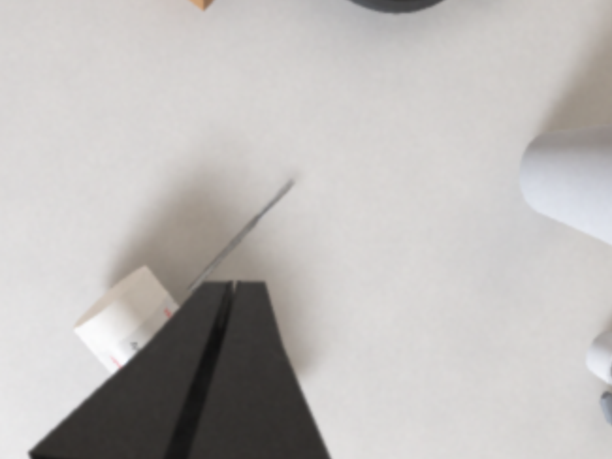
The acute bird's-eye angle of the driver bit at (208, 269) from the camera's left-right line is 45 degrees.
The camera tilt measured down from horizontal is 75 degrees.
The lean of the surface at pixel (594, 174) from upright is 6 degrees.
